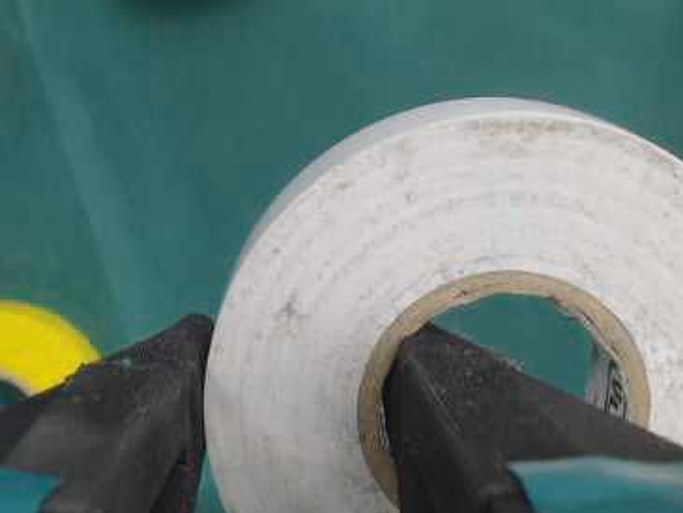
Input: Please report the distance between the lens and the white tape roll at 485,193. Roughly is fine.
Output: 5 in
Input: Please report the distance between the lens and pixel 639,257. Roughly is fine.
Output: 5 in
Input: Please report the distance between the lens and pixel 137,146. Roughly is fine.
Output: 15 in
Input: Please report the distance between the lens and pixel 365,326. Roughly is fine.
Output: 6 in
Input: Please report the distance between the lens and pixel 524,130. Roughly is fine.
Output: 5 in
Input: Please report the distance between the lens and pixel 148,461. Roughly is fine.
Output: 4 in
